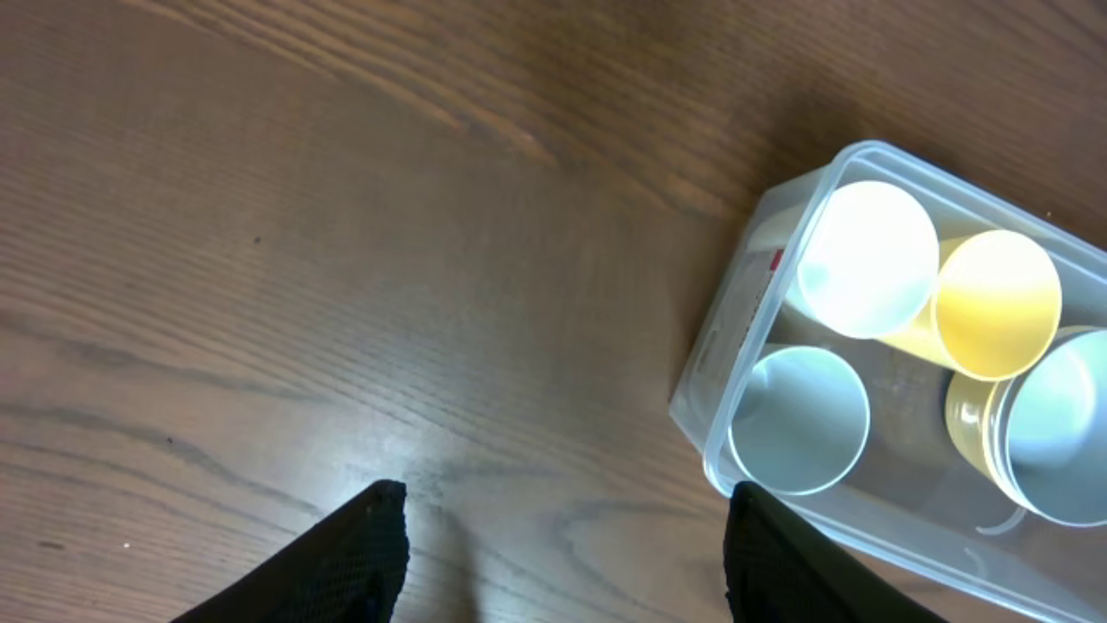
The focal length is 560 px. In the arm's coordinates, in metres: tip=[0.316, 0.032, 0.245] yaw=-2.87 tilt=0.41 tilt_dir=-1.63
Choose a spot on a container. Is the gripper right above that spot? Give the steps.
Container: pixel (912, 509)
Spot straight below the gripper: (498, 337)
Gap right in the image ≈ 0.291 m
Gap up in the image ≈ -0.125 m
Image right, in the arm's axes = (cos(yaw), sin(yaw)) = (cos(-2.87), sin(-2.87)) = (-0.963, -0.268)
Image up, in the arm's axes = (-sin(yaw), cos(yaw)) = (0.268, -0.963)
Move = gap right × image right + gap up × image up = 0.291 × (-0.963, -0.268) + (-0.125) × (0.268, -0.963) = (-0.314, 0.042) m
Target = tip + move = (0.316, 0.032) + (-0.314, 0.042) = (0.002, 0.074) m
Distance to move = √((-0.314)² + 0.042²) = 0.317 m
Lined up (within 0.02 m)? 0.317 ≥ 0.02, so no
